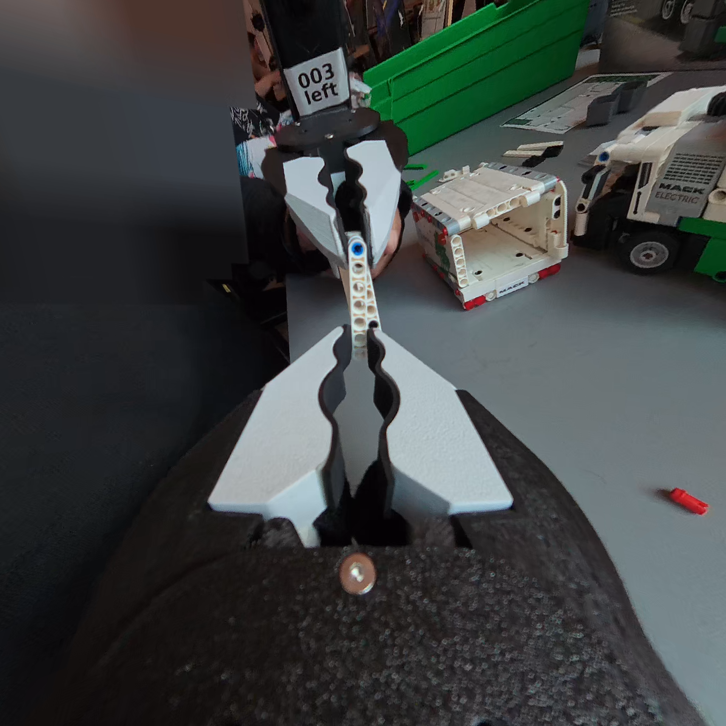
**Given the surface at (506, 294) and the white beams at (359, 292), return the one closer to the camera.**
the white beams at (359, 292)

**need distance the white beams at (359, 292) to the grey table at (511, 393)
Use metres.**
0.110 metres

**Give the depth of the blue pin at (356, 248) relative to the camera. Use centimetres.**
13.6 centimetres

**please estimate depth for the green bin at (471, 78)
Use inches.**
17.0 inches

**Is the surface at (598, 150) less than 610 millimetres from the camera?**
yep

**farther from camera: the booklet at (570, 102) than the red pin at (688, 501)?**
yep

